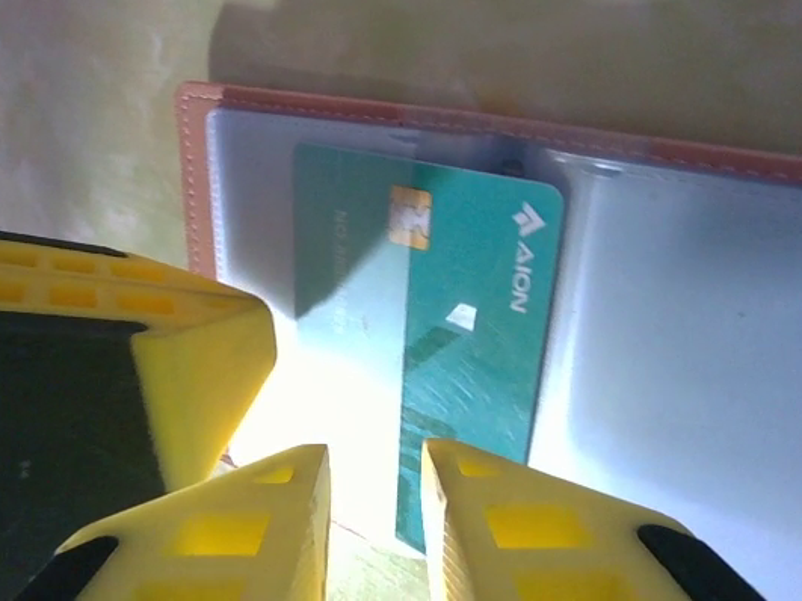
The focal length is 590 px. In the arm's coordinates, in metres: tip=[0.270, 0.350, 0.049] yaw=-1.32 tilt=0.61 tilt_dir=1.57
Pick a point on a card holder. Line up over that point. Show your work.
Card holder: at (690, 385)
Spot straight below the gripper: (456, 388)
Offset right in the image ≈ 0.040 m
Offset up in the image ≈ 0.011 m
Image right, in the arm's axes = (cos(yaw), sin(yaw)) = (cos(-1.32), sin(-1.32)) = (0.248, -0.969)
Image up, in the arm's axes = (-sin(yaw), cos(yaw)) = (0.969, 0.248)
Move = offset right * image right + offset up * image up = 0.040 * (0.248, -0.969) + 0.011 * (0.969, 0.248) = (0.021, -0.036) m
New position = tip + move = (0.270, 0.350) + (0.021, -0.036) = (0.291, 0.314) m
Distance to move = sqrt(0.021^2 + (-0.036)^2) = 0.042 m
Lined up already (within 0.02 m)? 0.042 >= 0.02, so no
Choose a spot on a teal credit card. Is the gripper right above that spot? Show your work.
Teal credit card: at (426, 261)
Spot straight below the gripper: (456, 388)
Offset right in the image ≈ -0.006 m
Offset up in the image ≈ 0.025 m
Image right, in the arm's axes = (cos(yaw), sin(yaw)) = (cos(-1.32), sin(-1.32)) = (0.248, -0.969)
Image up, in the arm's axes = (-sin(yaw), cos(yaw)) = (0.969, 0.248)
Move = offset right * image right + offset up * image up = -0.006 * (0.248, -0.969) + 0.025 * (0.969, 0.248) = (0.023, 0.012) m
New position = tip + move = (0.270, 0.350) + (0.023, 0.012) = (0.293, 0.362) m
Distance to move = sqrt(0.023^2 + 0.012^2) = 0.026 m
Lined up (within 0.02 m)? 0.026 >= 0.02, so no
